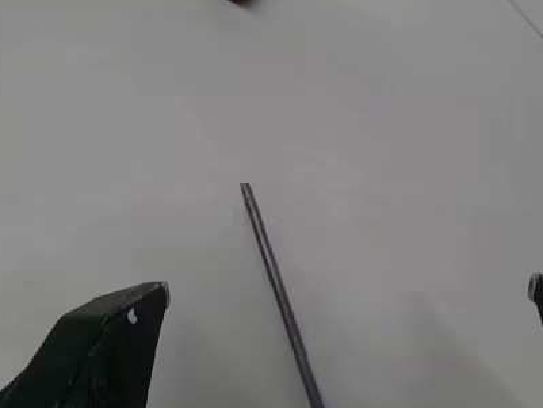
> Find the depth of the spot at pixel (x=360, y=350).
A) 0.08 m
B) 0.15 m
B) 0.15 m
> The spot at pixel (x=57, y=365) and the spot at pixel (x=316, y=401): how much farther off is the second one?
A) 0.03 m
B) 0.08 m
B) 0.08 m
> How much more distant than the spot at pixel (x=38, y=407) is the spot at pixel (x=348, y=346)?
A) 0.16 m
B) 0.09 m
B) 0.09 m
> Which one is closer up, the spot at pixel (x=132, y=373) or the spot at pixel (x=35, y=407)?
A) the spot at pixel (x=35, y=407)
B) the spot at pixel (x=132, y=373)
A) the spot at pixel (x=35, y=407)
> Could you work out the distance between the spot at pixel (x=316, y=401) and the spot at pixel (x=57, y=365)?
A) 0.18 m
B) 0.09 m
B) 0.09 m
